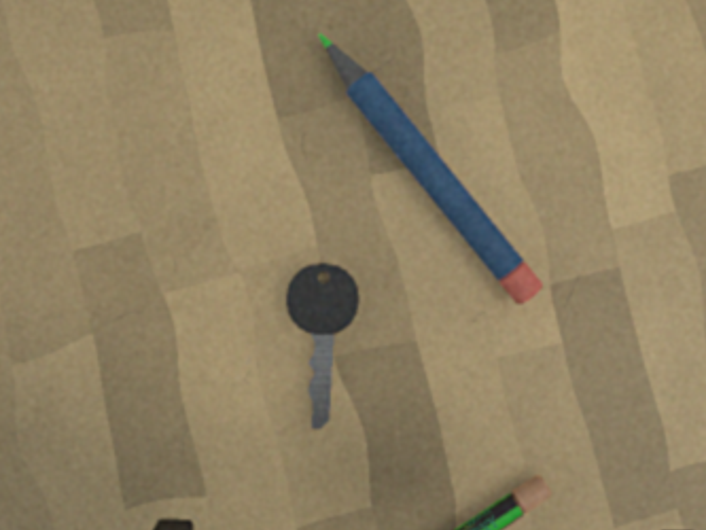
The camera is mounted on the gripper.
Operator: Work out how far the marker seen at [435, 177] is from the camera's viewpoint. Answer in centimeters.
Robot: 24.5 centimeters
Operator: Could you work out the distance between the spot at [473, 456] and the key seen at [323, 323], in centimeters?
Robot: 6.8 centimeters
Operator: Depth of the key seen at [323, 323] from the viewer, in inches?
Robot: 9.9 inches
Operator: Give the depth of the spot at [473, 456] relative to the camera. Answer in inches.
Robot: 10.0 inches
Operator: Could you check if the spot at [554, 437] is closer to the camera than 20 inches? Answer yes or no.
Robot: yes
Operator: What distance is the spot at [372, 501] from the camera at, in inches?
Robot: 9.9 inches
